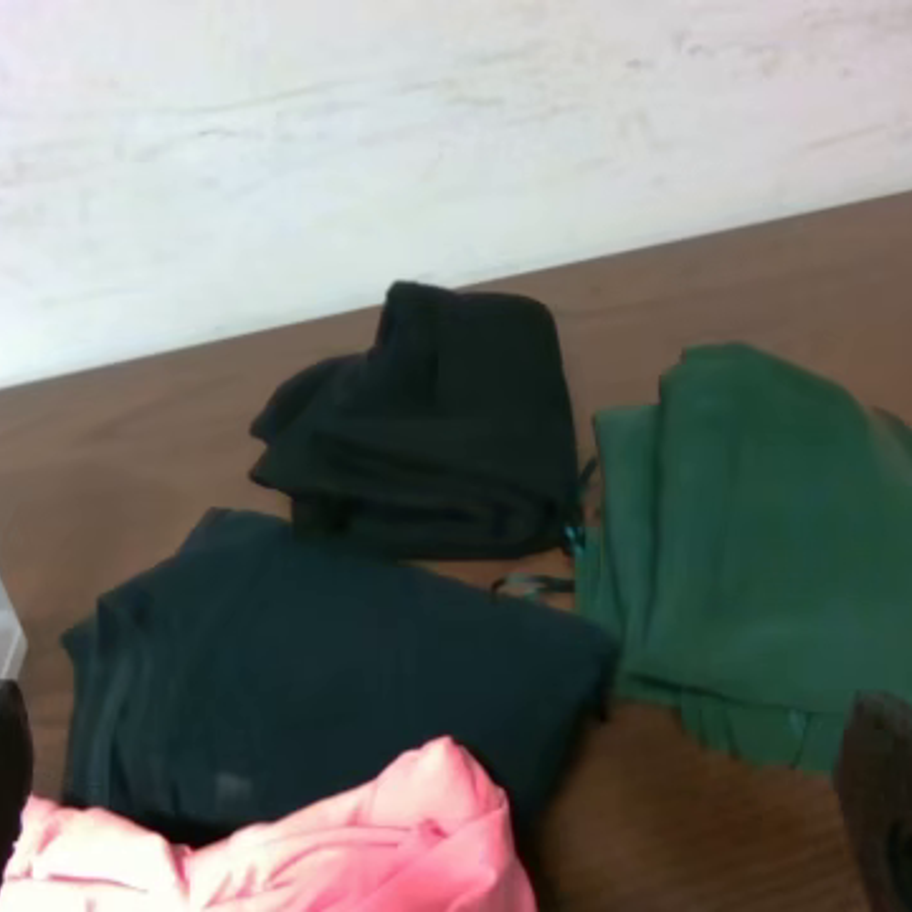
Looking down the gripper's axis, the fingertips are behind the dark green garment at pixel (789, 583) by 15.0 cm.
From the fingertips, the distance to the pink garment at pixel (401, 844) comes to 12.9 cm.
The black garment at pixel (419, 429) lies roughly 26.6 cm from the fingertips.
I need to move sideways to line up with the dark green garment at pixel (789, 583), and the move is 11.3 cm right.
